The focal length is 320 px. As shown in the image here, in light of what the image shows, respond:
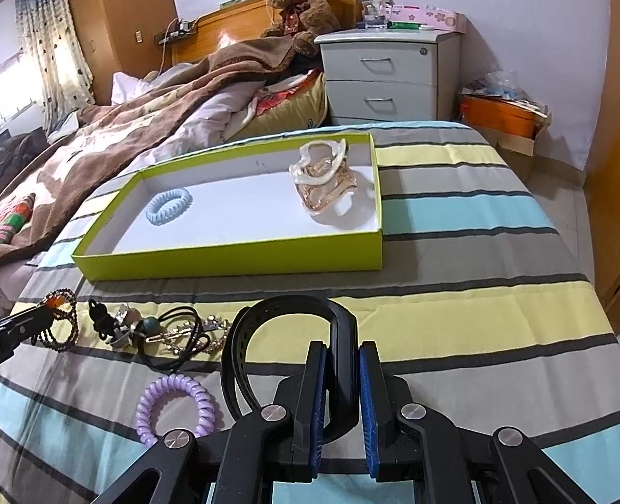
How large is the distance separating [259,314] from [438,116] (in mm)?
975

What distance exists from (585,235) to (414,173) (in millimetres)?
1008

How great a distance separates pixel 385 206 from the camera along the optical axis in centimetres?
25.1

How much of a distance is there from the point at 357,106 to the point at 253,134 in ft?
1.22

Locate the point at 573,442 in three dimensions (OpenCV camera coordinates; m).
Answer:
(0.129, 0.094, 0.093)

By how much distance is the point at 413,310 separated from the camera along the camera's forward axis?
175 millimetres

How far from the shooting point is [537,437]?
0.337 ft

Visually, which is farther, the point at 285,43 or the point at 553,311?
the point at 285,43

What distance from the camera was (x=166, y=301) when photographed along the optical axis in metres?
0.22

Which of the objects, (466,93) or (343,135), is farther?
(466,93)

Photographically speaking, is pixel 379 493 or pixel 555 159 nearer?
pixel 379 493

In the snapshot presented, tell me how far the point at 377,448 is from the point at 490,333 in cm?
12.4

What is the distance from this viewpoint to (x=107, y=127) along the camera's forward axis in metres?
1.24

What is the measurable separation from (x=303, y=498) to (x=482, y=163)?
320 mm

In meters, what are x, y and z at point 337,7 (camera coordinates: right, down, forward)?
(0.087, -1.048, 1.042)

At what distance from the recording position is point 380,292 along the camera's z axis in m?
0.19

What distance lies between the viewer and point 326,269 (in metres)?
0.20

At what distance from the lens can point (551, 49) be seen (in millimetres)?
753

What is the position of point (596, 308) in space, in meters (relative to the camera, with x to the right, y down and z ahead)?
(0.186, 0.034, 0.140)

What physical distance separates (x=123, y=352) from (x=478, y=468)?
0.22 metres

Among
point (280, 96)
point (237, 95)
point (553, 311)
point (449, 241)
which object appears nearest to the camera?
point (553, 311)

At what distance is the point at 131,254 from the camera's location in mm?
214

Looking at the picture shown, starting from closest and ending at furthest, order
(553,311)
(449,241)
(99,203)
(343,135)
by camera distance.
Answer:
(553,311), (449,241), (343,135), (99,203)
